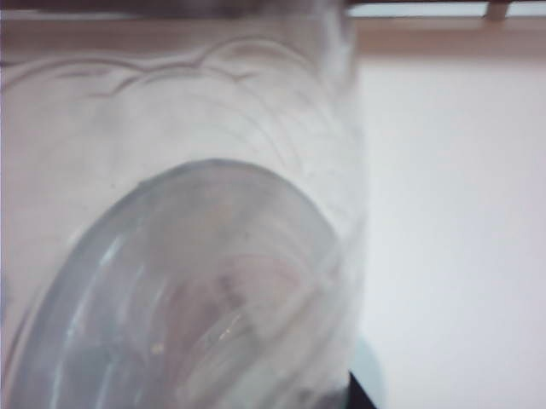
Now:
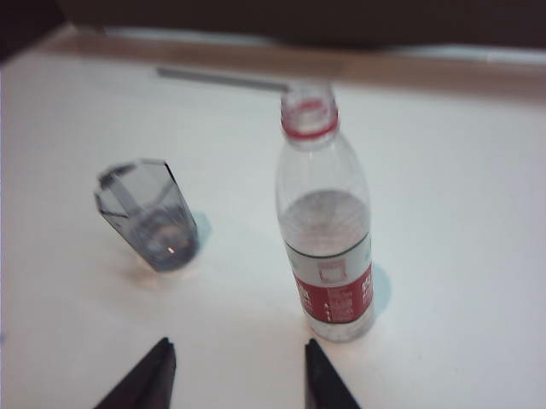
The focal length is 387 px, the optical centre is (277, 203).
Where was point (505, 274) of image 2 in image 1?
[515, 328]
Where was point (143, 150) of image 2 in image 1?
out of view
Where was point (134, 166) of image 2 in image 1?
out of view
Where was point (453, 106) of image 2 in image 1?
[379, 75]
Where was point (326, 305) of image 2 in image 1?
out of view
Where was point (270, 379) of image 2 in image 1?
out of view
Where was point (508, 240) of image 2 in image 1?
[502, 265]
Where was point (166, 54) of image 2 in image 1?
out of view
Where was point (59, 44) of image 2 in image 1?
out of view
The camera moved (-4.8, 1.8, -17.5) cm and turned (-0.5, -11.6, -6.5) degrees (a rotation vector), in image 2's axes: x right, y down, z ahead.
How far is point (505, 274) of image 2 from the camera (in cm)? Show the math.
Match in image 1: (515, 328)
Lens distortion: small
Without the rotation = (515, 328) rotated by (0.5, 11.6, 6.5) degrees = (619, 379)
Shift in x = 619 - 505 = 114 px
Pixels from centre = 619 - 277 = 342 px
Depth = (focal length * move right - pixels from centre * move ahead) / shift = (387 * (-4.8) - 342 * (-17.5)) / 114 = (-1857.6 - (-5985)) / 114 = 4127.4 / 114 = 36.2 cm
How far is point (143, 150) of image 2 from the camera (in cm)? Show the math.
Match in image 1: out of view, so can't triangulate
Depth by eye ~ 61.3 cm
